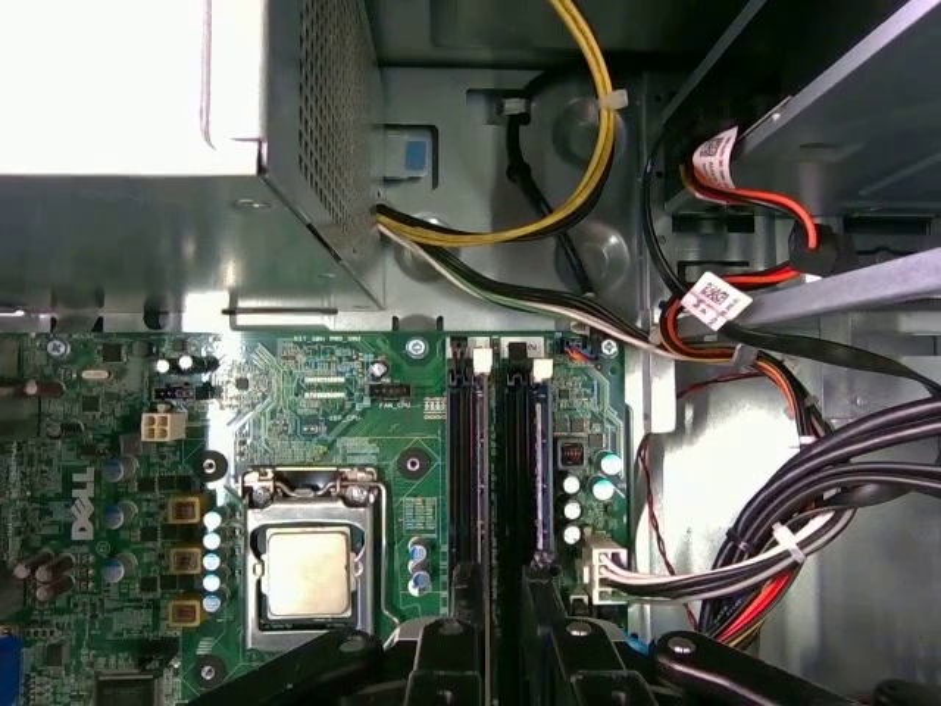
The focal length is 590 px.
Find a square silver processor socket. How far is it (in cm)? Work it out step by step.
Position in the image: (309, 581)
Opposite edges: (308, 527), (308, 618)
Span in the image = 618 - 527 = 91 px
Physical span ≈ 3.3 cm
Depth = focal length · physical span / span in the image = 590 · 3.3 / 91 = 21.4 cm
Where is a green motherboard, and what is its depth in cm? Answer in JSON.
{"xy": [162, 456], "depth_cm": 21.5}
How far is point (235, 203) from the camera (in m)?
0.091
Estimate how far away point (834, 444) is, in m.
0.167
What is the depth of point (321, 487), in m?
0.215
